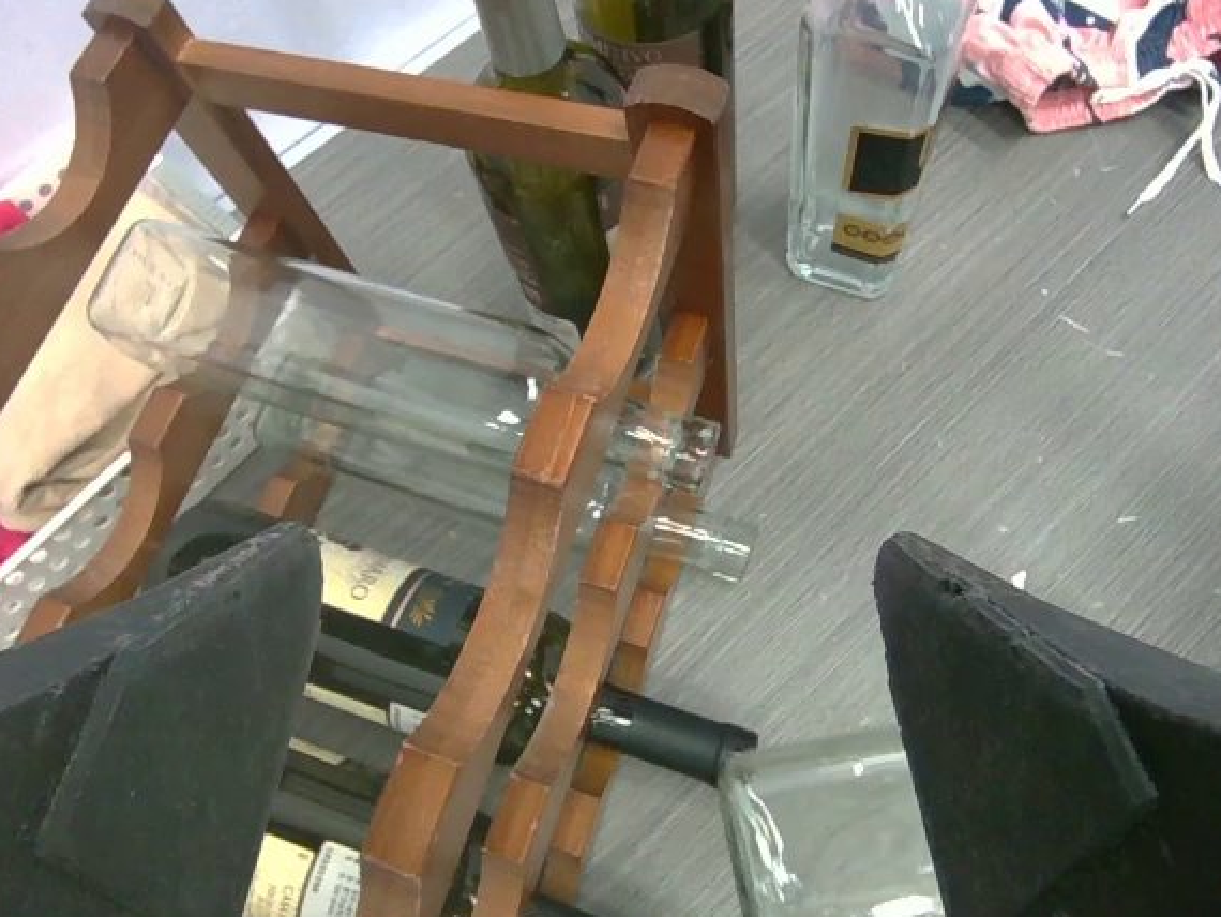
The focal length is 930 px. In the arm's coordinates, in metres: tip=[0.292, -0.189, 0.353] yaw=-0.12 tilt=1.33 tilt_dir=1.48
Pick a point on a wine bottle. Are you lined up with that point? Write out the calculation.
Wine bottle: pixel (399, 611)
Spot straight below the gripper: (697, 765)
Error right in the image ≈ -0.128 m
Error up in the image ≈ 0.062 m
Image right, in the arm's axes = (cos(yaw), sin(yaw)) = (cos(-0.12), sin(-0.12)) = (0.993, -0.120)
Image up, in the arm's axes = (-sin(yaw), cos(yaw)) = (0.120, 0.993)
Move = error right * image right + error up * image up = -0.128 * (0.993, -0.120) + 0.062 * (0.120, 0.993) = (-0.120, 0.077) m
New position = tip + move = (0.292, -0.189) + (-0.120, 0.077) = (0.172, -0.112) m
Length of the move = sqrt((-0.120)^2 + 0.077^2) = 0.143 m
Lined up (within 0.02 m)? 0.143 >= 0.02, so no
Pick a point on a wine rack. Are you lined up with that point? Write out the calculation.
Wine rack: pixel (159, 80)
Spot straight below the gripper: (697, 765)
Error right in the image ≈ -0.176 m
Error up in the image ≈ 0.217 m
Image right, in the arm's axes = (cos(yaw), sin(yaw)) = (cos(-0.12), sin(-0.12)) = (0.993, -0.120)
Image up, in the arm's axes = (-sin(yaw), cos(yaw)) = (0.120, 0.993)
Move = error right * image right + error up * image up = -0.176 * (0.993, -0.120) + 0.217 * (0.120, 0.993) = (-0.149, 0.237) m
New position = tip + move = (0.292, -0.189) + (-0.149, 0.237) = (0.143, 0.048) m
Length of the move = sqrt((-0.149)^2 + 0.237^2) = 0.280 m
Lined up (within 0.02 m)? 0.280 >= 0.02, so no
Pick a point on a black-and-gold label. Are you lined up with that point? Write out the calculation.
Black-and-gold label: pixel (866, 241)
Spot straight below the gripper: (697, 765)
Error right in the image ≈ 0.101 m
Error up in the image ≈ 0.255 m
Image right, in the arm's axes = (cos(yaw), sin(yaw)) = (cos(-0.12), sin(-0.12)) = (0.993, -0.120)
Image up, in the arm's axes = (-sin(yaw), cos(yaw)) = (0.120, 0.993)
Move = error right * image right + error up * image up = 0.101 * (0.993, -0.120) + 0.255 * (0.120, 0.993) = (0.131, 0.241) m
New position = tip + move = (0.292, -0.189) + (0.131, 0.241) = (0.423, 0.052) m
Length of the move = sqrt(0.131^2 + 0.241^2) = 0.274 m
Lined up (within 0.02 m)? 0.274 >= 0.02, so no
